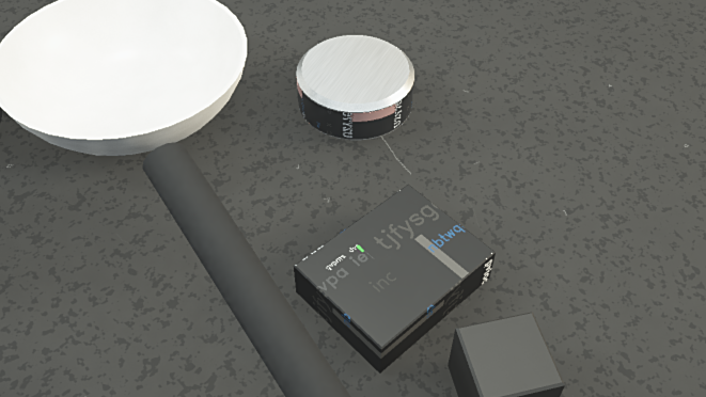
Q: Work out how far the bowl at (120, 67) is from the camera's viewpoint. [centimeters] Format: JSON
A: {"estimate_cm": 56.1}
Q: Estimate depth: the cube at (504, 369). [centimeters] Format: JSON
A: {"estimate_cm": 35.4}
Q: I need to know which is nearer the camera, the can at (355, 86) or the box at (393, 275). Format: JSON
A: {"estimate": "box"}
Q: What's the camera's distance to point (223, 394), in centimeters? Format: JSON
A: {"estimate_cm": 39.3}
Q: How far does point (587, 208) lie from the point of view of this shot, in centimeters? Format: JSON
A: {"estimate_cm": 47.7}
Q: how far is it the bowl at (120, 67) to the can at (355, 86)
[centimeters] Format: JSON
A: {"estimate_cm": 18.9}
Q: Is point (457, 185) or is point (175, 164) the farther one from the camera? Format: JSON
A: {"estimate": "point (457, 185)"}
